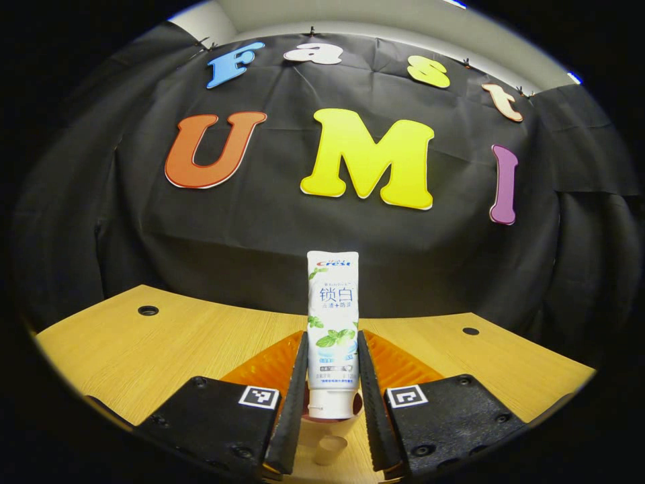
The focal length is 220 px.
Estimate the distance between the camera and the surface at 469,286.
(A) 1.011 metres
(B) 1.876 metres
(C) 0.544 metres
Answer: (C) 0.544 metres
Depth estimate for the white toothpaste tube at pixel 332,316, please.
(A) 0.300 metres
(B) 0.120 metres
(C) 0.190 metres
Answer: (B) 0.120 metres
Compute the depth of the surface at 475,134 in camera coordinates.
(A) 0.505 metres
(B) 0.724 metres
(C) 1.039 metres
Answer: (A) 0.505 metres
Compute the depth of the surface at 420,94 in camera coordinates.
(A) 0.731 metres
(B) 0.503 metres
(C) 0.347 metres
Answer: (B) 0.503 metres
